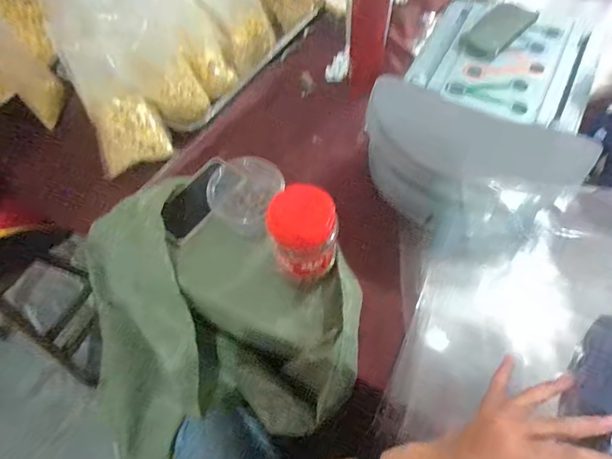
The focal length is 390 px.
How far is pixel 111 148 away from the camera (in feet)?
2.16

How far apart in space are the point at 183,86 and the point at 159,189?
20.0 centimetres

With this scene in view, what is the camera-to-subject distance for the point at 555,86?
0.67 metres

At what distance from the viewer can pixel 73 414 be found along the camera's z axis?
3.448 feet

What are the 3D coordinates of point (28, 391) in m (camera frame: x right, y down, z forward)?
(-0.748, 0.436, 1.060)

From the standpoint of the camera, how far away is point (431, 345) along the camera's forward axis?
19.96 inches

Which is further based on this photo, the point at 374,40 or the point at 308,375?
the point at 374,40

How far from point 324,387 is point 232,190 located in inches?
13.02

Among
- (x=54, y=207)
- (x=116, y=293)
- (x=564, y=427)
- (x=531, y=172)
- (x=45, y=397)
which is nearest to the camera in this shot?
(x=564, y=427)

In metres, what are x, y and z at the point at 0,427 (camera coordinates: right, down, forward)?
(-0.805, 0.522, 1.038)

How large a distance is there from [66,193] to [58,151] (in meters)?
0.11

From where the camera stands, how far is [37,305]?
1290mm

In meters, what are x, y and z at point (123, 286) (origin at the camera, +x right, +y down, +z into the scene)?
(-0.290, 0.091, 0.627)

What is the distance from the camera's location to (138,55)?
62.4 centimetres

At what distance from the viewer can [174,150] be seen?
0.70m

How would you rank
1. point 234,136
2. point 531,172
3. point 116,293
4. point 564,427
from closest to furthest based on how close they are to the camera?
point 564,427 → point 531,172 → point 116,293 → point 234,136

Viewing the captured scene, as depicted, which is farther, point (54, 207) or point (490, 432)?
point (54, 207)

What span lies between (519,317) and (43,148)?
0.90 metres

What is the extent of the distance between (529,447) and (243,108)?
0.66m

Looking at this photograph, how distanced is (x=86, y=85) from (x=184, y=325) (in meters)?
0.41

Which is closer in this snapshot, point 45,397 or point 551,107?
point 551,107

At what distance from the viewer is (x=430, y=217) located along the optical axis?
58.0 cm

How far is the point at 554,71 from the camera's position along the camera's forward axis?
680 mm
